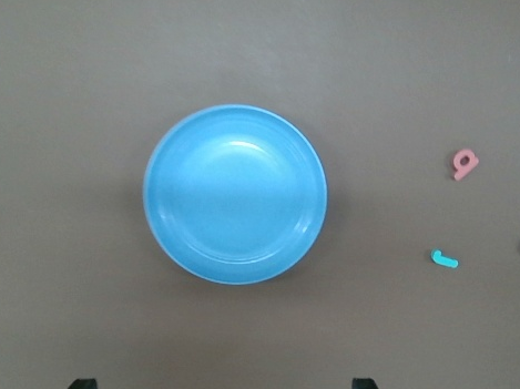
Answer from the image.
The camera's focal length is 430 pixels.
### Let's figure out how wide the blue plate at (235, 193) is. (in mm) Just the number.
197

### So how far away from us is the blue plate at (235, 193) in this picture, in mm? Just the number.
482

